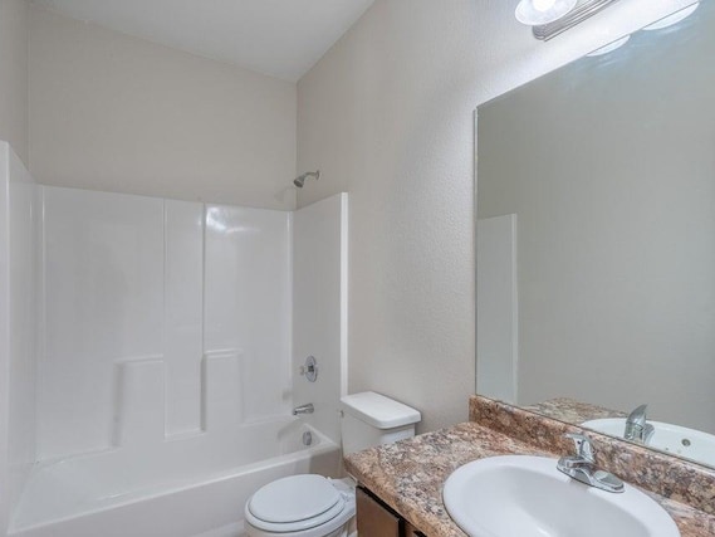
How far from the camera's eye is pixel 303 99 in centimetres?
263

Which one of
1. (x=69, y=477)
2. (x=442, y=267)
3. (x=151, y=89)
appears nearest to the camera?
(x=442, y=267)

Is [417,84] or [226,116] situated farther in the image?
[226,116]

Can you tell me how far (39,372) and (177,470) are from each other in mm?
919

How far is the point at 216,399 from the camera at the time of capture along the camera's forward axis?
7.64 feet

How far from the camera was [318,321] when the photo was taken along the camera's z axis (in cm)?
229

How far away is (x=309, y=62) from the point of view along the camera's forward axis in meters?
2.42

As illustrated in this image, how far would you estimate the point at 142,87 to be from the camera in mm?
2229

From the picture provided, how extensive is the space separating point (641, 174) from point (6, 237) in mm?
2045

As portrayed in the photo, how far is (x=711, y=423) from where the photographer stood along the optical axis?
31.3 inches

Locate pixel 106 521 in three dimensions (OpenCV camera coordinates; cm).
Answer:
(-98, 98, 143)

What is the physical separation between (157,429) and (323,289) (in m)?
1.26

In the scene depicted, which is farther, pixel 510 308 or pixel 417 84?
pixel 417 84

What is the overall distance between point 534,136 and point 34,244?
7.60 feet

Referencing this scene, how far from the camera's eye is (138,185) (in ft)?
7.27

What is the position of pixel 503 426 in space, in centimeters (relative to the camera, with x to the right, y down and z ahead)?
(45, 49, 115)

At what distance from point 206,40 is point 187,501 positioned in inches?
96.7

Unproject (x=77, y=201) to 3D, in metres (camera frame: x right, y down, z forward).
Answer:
(-1.53, -0.36, 2.01)

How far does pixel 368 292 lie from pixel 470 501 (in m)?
1.14

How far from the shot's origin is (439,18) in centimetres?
146

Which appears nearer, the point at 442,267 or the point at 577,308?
the point at 577,308

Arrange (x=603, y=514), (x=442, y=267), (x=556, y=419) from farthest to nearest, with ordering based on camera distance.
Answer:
(x=442, y=267)
(x=556, y=419)
(x=603, y=514)

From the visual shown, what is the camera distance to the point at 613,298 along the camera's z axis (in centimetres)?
97
